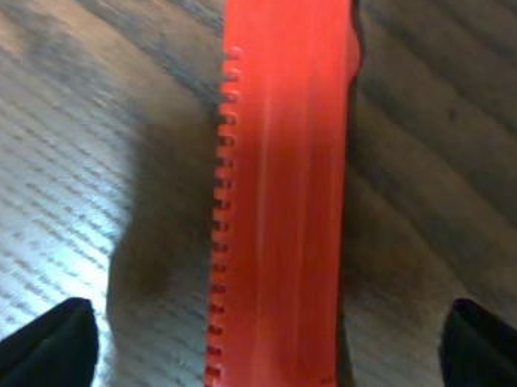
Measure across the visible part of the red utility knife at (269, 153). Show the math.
Physical span: about 2.4 cm
Edge pixels: (219, 151), (344, 158)
Span in the image = sqrt((344 - 219)^2 + (158 - 151)^2) = 125 px
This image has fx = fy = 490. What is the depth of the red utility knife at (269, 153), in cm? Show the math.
Depth = focal length * physical span / span in the image = 490 * 2.4 / 125 = 9.4 cm
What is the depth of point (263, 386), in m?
0.091
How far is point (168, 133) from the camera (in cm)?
10.2
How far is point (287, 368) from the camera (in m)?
0.091
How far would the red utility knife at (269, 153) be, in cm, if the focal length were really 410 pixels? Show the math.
Depth = focal length * physical span / span in the image = 410 * 2.4 / 125 = 7.9 cm
